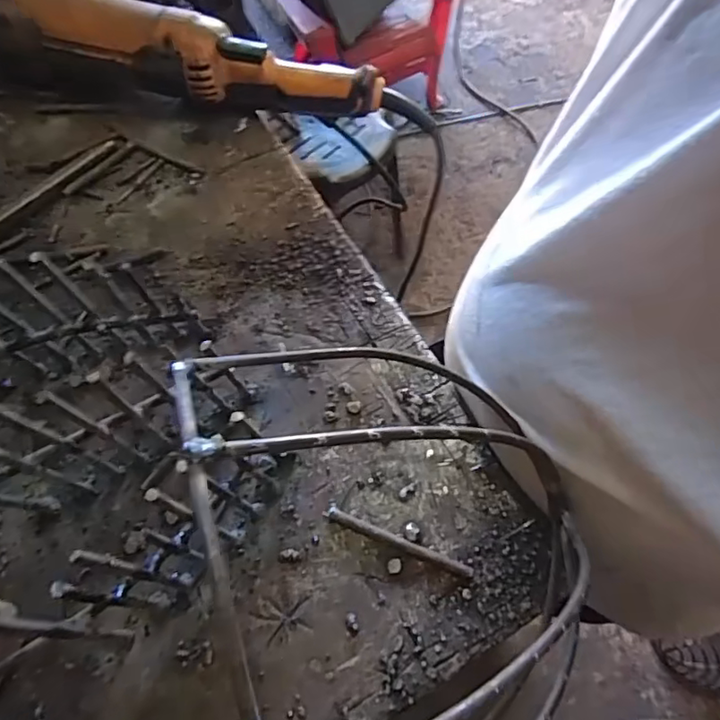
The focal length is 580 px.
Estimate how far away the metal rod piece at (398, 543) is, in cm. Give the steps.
Opposite edges: (327, 512), (473, 576)
True span ~ 9.3 cm
Span in the image = sqrt((473 - 327)**2 + (576 - 512)**2) = 159 px
Distance from the camera = focal length * true span / span in the image = 580 * 9.3 / 159 = 33.9 cm
